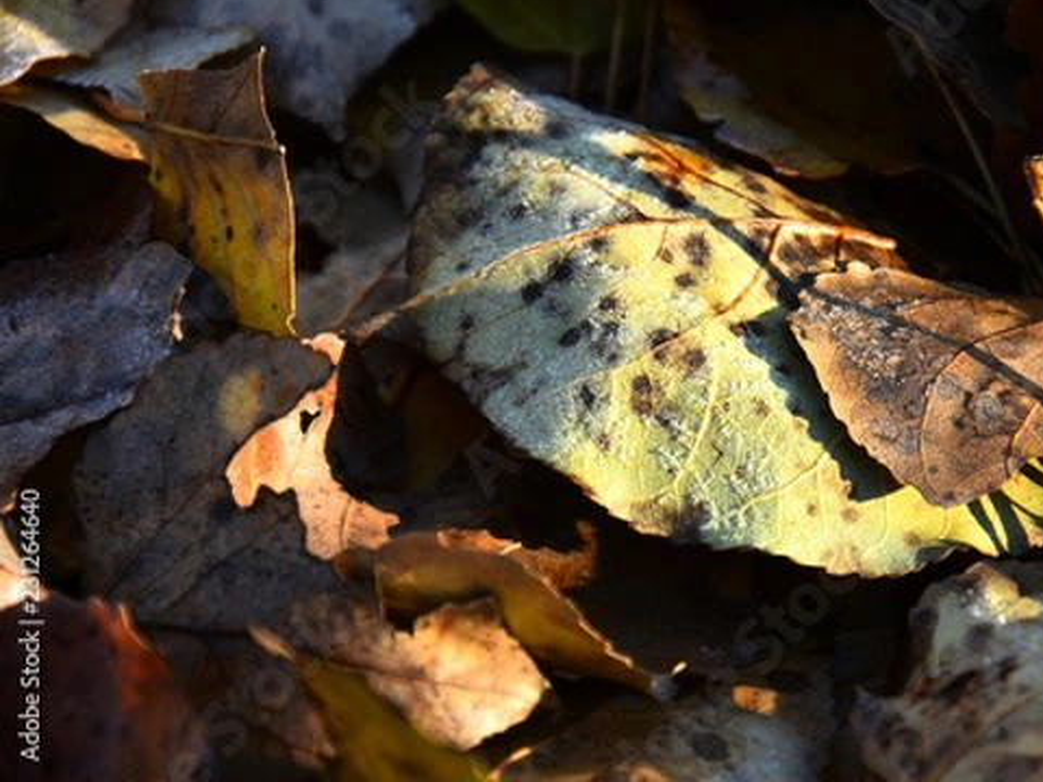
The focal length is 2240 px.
[request] Is the dry leaf fragment @ (x=663, y=337) less than 20 centimetres from the camera? Return JSON.
[reply] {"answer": false}
[request] Given the brown dried leaf @ (x=946, y=379) and the spot at pixel (x=355, y=59), return the one farther from the camera. Return JSON.
[reply] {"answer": "spot at pixel (x=355, y=59)"}
[request] Estimate how far from the lens the spot at pixel (x=224, y=155) is. In cm, please. Return JSON.
[reply] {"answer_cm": 26}
[request] Tell me the distance from the viewpoint to the spot at pixel (x=672, y=155). In cm, please. Return JSON.
[reply] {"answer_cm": 26}
